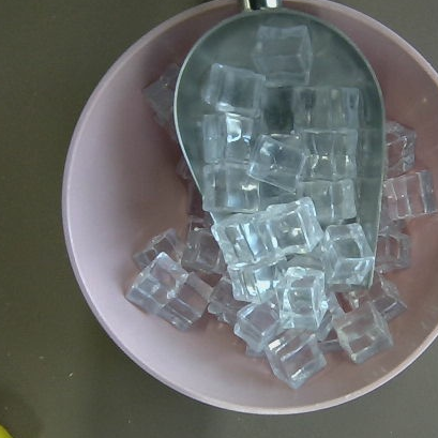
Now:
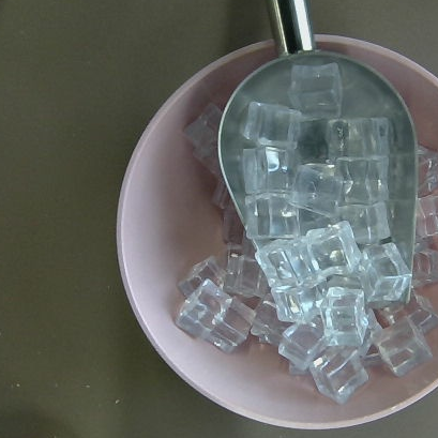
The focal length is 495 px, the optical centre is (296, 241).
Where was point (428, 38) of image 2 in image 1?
[415, 9]
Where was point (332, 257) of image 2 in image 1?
[294, 235]
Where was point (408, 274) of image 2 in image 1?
[371, 257]
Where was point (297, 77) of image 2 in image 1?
[264, 39]
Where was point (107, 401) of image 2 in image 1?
[61, 373]
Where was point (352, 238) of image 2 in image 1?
[314, 216]
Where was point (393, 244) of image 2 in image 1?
[358, 225]
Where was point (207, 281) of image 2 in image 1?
[162, 253]
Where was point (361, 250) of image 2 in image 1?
[323, 229]
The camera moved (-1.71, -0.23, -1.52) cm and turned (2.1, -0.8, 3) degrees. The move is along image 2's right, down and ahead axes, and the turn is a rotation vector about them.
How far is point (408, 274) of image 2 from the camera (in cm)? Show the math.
Match in image 1: (371, 257)
Lens distortion: small
With the camera's turn undone = (371, 257) rotated by (-2.1, 0.8, -3) degrees = (379, 271)
Disparity in x = 379 - 408 = -29 px
Pixels from centre = 379 - 296 = 83 px
Depth = (focal length * move right - pixels from centre * move ahead) / disparity = (495 * (-1.71) - 83 * (-1.52)) / (-29) = (-846.45 - (-126.16)) / (-29) = -720.29 / (-29) = 24.8 cm
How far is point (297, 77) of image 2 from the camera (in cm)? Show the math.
Match in image 1: (264, 39)
Lens distortion: small
With the camera's turn undone = (264, 39) rotated by (-2.1, 0.8, -3) degrees = (261, 62)
Disparity in x = 261 - 297 = -36 px
Pixels from centre = 261 - 296 = -35 px
Depth = (focal length * move right - pixels from centre * move ahead) / disparity = (495 * (-1.71) - (-35) * (-1.52)) / (-36) = (-846.45 - 53.2) / (-36) = -899.65 / (-36) = 25.0 cm
